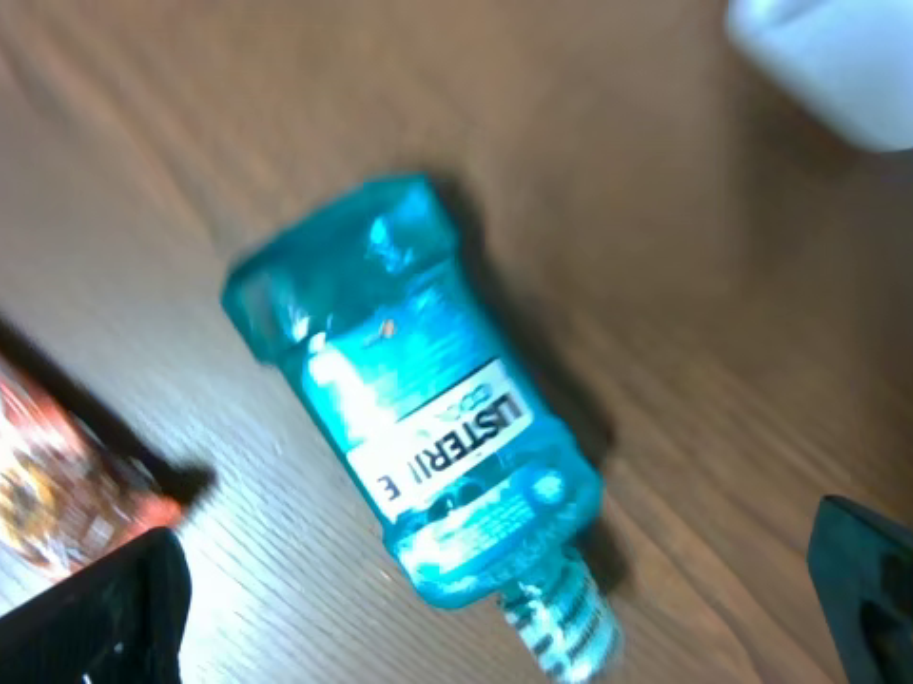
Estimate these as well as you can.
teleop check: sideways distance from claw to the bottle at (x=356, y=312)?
Left 3.9 centimetres.
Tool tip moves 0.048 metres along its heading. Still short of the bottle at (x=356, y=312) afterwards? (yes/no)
Yes.
